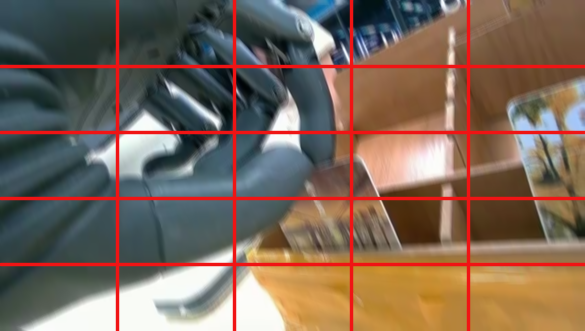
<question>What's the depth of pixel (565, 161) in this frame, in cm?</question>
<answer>9.3 cm</answer>
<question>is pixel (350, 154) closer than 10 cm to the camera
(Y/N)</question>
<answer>N</answer>
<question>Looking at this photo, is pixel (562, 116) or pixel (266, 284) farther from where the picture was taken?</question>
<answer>pixel (266, 284)</answer>
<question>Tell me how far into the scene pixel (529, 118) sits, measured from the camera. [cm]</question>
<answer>9.8 cm</answer>
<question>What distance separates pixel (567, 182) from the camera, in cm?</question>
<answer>9.3 cm</answer>
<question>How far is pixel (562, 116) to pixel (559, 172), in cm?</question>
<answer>1.8 cm</answer>
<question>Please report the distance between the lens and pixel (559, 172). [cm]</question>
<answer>9.4 cm</answer>
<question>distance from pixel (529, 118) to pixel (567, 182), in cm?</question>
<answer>2.3 cm</answer>
